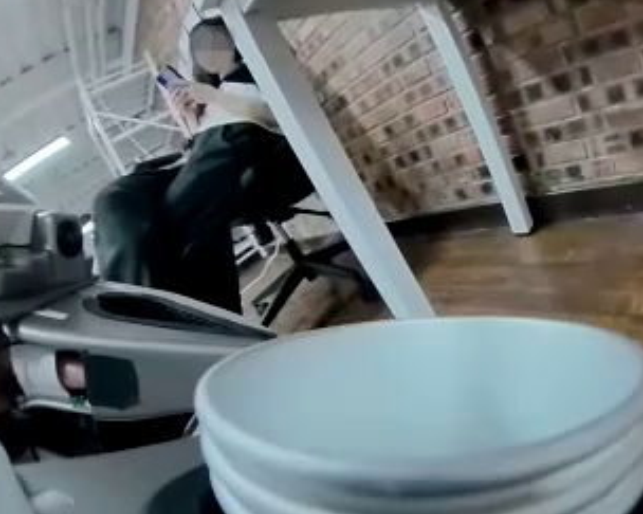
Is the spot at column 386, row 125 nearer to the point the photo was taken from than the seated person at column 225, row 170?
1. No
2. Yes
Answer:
1
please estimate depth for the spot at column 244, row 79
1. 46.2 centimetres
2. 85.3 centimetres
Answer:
2
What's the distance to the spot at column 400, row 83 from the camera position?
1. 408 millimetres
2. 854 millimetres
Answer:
2
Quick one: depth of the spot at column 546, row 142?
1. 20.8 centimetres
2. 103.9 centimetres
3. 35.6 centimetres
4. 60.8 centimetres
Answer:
4
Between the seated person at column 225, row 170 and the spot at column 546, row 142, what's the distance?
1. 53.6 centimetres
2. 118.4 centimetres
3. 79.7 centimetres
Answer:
3
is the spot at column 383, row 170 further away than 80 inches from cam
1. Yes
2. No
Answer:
2
